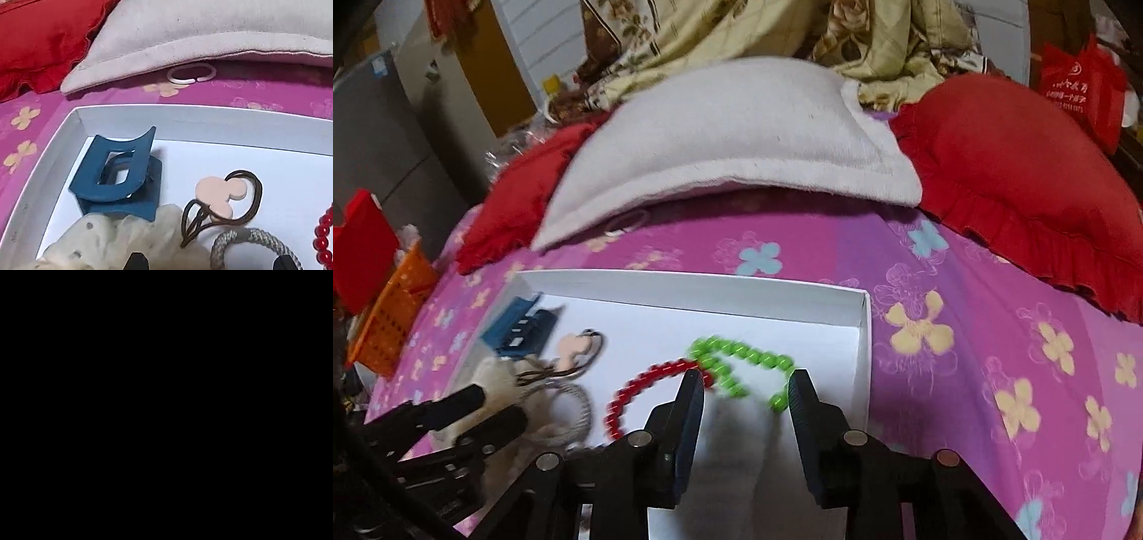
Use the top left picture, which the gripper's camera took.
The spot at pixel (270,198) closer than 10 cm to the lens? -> No
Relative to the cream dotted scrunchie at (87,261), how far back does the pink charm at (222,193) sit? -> Roughly 5.0 cm
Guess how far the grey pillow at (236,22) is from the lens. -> Roughly 25.3 cm
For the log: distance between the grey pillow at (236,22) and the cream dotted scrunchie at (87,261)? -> Roughly 24.0 cm
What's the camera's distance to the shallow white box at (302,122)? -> Roughly 19.3 cm
